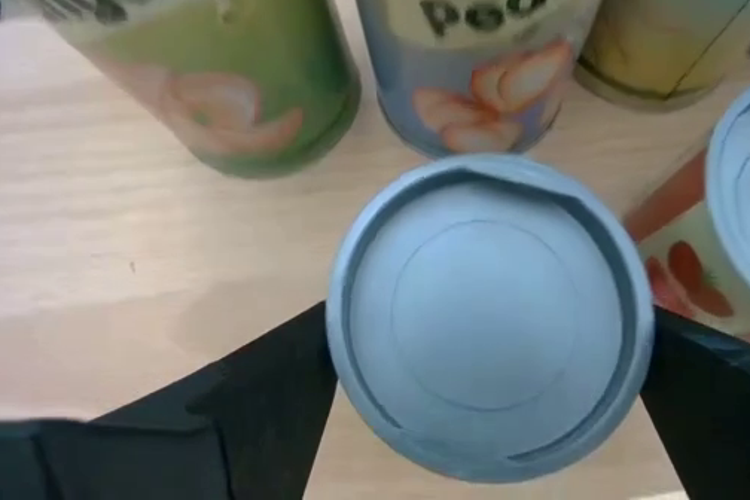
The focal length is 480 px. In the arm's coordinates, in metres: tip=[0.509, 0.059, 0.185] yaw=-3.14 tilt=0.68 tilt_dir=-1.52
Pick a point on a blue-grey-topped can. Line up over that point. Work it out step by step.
Blue-grey-topped can: at (491, 338)
Where the gripper would land: (491, 317)
Error right in the picture ≈ -0.001 m
Error up in the picture ≈ -0.006 m
Picture right, in the arm's axes = (cos(yaw), sin(yaw)) = (cos(-3.14), sin(-3.14)) = (-1.000, -0.002)
Picture up, in the arm's axes = (-sin(yaw), cos(yaw)) = (0.002, -1.000)
Move = error right × picture right + error up × picture up = -0.001 × (-1.000, -0.002) + (-0.006) × (0.002, -1.000) = (0.001, 0.006) m
Goal = tip + move = (0.509, 0.059) + (0.001, 0.006) = (0.510, 0.065) m
Length of the move = √(0.001² + 0.006²) = 0.006 m
Lined up already (within 0.02 m)? 0.006 < 0.02, so yes
